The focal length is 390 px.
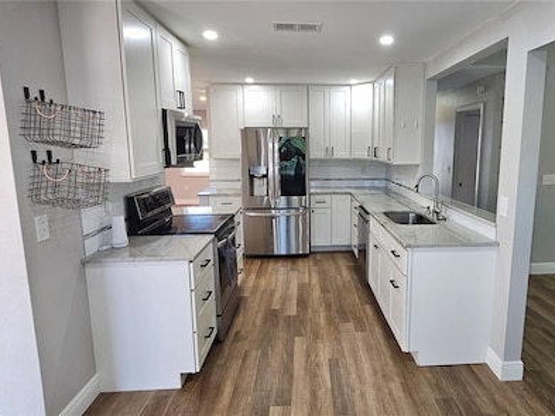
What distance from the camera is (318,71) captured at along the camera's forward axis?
4.44 m

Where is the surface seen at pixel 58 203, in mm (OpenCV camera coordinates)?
(-1113, -23, 2176)

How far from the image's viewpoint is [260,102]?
538 cm

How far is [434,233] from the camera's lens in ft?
9.03

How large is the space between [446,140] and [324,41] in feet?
13.0

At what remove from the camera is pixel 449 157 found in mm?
6147

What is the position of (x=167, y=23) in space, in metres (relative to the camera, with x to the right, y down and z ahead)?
(-0.75, -1.30, 2.85)

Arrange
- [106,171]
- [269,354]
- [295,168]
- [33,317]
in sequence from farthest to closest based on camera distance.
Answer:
[295,168] → [269,354] → [106,171] → [33,317]

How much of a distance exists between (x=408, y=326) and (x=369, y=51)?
2432 millimetres

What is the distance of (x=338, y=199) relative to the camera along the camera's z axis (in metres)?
5.28

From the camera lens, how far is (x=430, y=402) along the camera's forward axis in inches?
86.5

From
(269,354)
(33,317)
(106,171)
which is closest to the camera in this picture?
(33,317)

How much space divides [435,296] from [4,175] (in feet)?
8.06

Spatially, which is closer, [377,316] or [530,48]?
[530,48]

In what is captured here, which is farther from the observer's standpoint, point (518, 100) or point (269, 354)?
point (269, 354)

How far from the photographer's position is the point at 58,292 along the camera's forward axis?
219 centimetres

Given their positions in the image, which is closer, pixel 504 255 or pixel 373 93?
pixel 504 255

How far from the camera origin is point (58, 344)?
2180mm

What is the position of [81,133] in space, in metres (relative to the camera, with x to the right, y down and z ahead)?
(-1.07, -0.42, 2.32)

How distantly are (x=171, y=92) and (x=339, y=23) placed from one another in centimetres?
135

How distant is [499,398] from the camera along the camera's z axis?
2.18 m

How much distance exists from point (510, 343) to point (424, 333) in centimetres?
54

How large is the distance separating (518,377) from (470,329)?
0.40 metres
